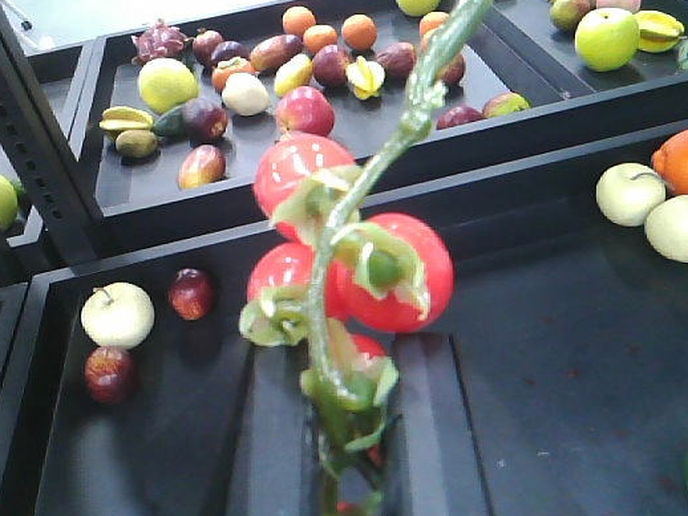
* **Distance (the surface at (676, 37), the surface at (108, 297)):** 1063 millimeters
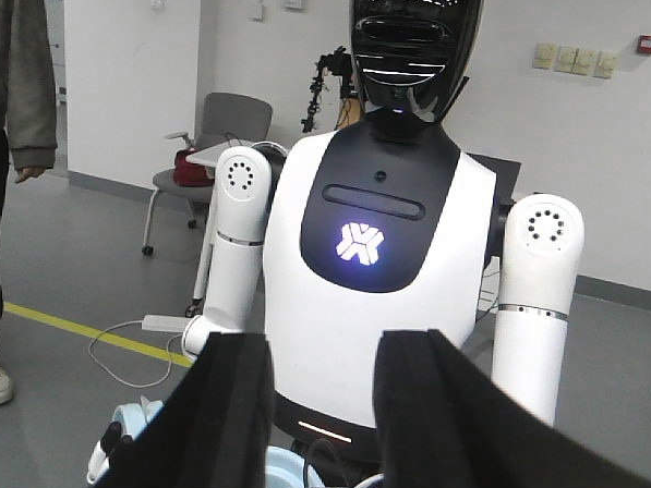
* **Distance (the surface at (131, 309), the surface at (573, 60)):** 2789 millimeters
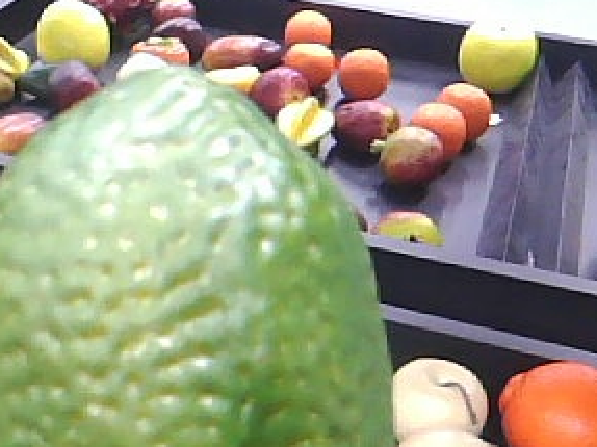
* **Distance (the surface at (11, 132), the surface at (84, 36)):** 276 millimeters
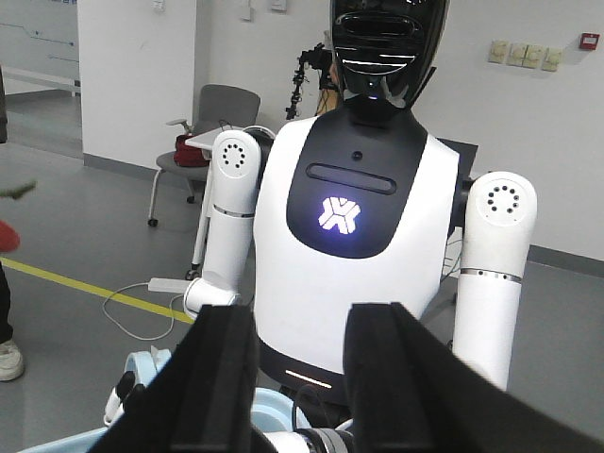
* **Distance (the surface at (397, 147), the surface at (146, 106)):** 3482 millimeters
